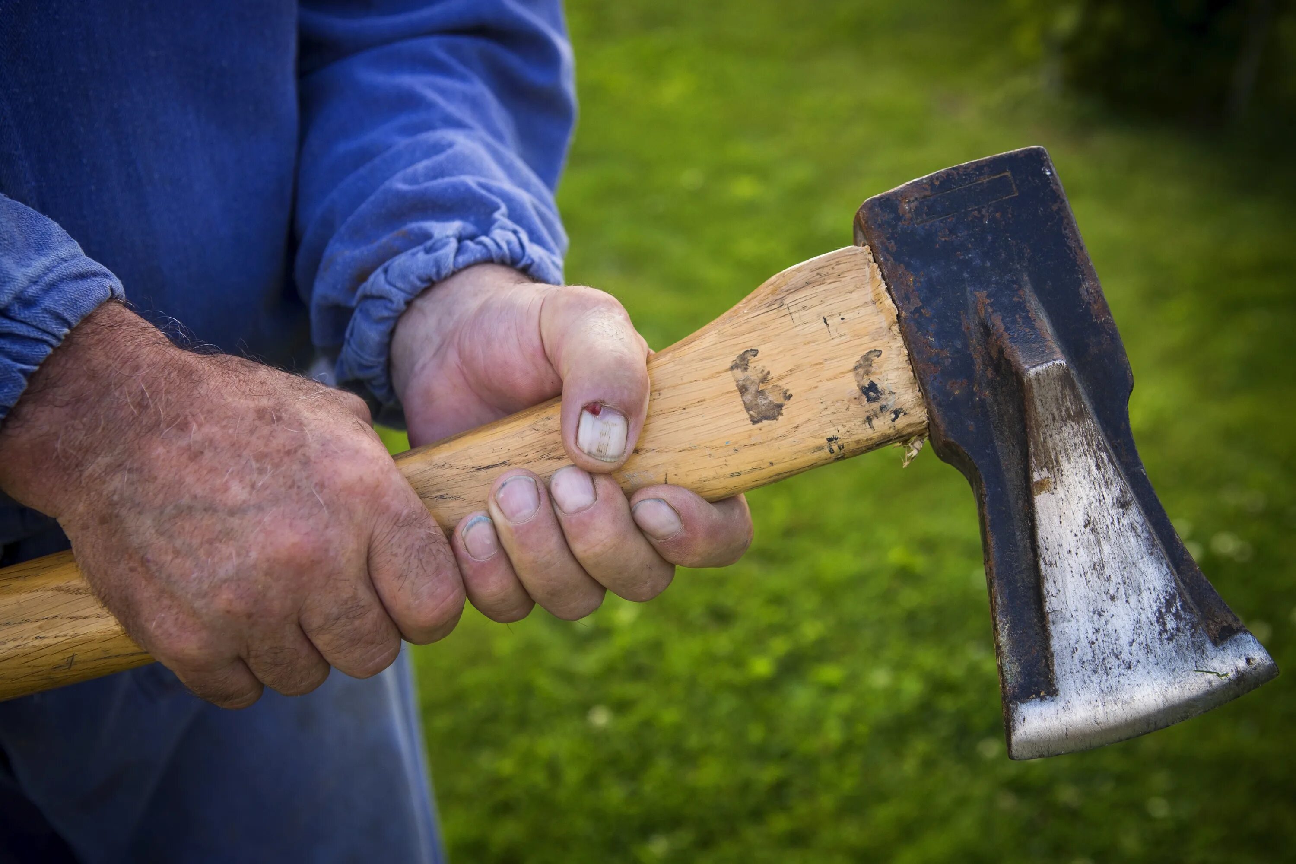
Input: Depth to pixel column 56, row 655, please. Report lengths in inches.
Output: 14.8
Input: What is the distance between the camera and pixel column 276, row 638? Report lengths in inches.
Output: 14.4
Input: What depth would a depth sensor at the camera report for the axe head? Report lengths in inches.
Output: 15.0
Input: What depth does the camera see pixel column 190, row 296 at? Report lengths in inches.
Output: 16.3
Input: What distance is there between the axe head near column 1053, row 459 and pixel column 363, row 603? Report lengths in inches.
Output: 9.2
